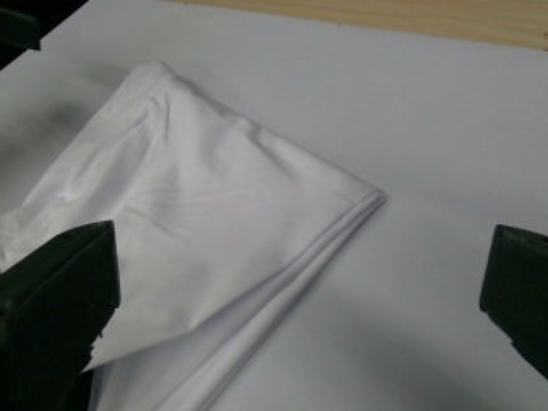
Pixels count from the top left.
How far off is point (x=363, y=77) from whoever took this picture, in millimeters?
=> Estimated at 242 mm.
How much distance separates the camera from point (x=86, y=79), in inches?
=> The depth is 14.5 in.
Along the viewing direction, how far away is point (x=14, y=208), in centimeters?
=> 27.7 cm, roughly.
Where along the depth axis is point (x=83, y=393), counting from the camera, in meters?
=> 0.168 m or so.
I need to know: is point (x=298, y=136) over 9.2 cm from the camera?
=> Yes
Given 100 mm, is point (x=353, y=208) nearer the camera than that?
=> No
